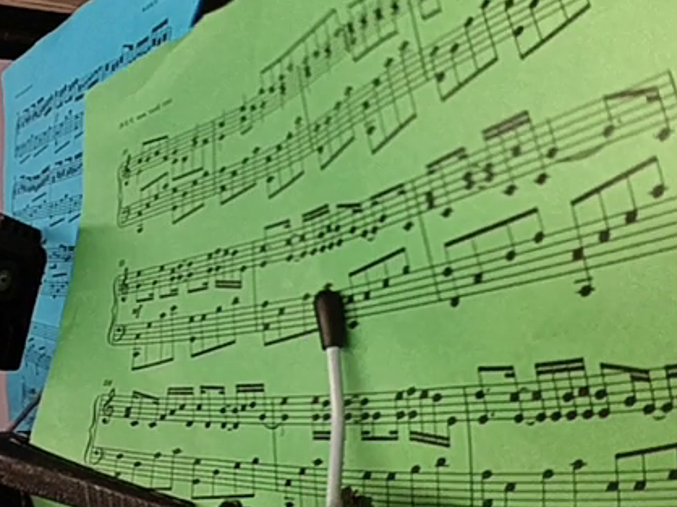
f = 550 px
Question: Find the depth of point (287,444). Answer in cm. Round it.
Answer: 13 centimetres

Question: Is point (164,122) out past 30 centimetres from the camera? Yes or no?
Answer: no

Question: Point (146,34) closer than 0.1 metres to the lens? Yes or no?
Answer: no

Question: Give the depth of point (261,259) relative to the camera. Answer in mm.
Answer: 143 millimetres

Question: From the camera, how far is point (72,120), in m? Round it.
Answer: 0.22 metres

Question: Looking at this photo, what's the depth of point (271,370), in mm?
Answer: 133 millimetres

